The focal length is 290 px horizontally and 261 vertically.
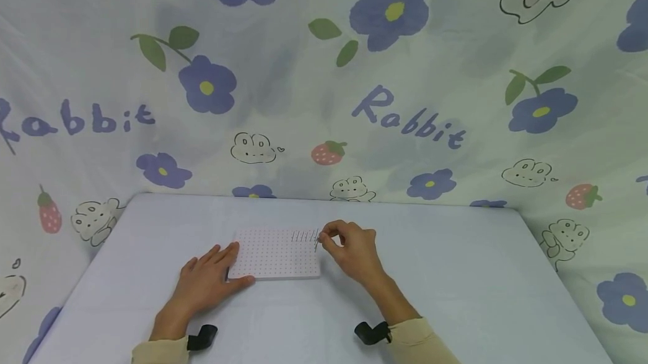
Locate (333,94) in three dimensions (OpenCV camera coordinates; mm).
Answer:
(18, -172, 519)

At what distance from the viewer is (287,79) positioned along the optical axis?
1.639 ft

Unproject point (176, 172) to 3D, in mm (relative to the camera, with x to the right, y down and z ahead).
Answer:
(-326, -24, 665)

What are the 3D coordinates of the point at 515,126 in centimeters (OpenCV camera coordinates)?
(38.9, -12.5, 56.9)

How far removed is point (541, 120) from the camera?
1.794 ft

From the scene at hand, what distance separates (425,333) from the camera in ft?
1.33

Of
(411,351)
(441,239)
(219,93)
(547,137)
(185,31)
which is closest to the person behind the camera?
(411,351)

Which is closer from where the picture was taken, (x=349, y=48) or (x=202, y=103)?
(x=349, y=48)

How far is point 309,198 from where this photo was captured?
74.7 centimetres

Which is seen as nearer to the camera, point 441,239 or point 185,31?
point 185,31

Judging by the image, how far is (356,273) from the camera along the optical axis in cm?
46.3

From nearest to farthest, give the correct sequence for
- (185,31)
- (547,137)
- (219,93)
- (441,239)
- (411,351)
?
(411,351)
(185,31)
(219,93)
(547,137)
(441,239)

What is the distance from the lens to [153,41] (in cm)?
45.7

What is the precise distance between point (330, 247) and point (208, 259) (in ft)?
0.83

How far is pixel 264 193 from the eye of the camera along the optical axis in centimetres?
73.5

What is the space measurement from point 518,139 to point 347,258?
18.09 inches

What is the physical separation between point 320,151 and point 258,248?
265 mm

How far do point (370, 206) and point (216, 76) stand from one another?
1.614 ft

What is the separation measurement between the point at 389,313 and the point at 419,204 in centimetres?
41.4

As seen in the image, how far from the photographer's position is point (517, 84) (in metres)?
0.50

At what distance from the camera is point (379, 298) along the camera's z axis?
442 millimetres

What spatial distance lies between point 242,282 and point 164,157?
1.115 feet

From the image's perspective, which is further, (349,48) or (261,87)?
(261,87)
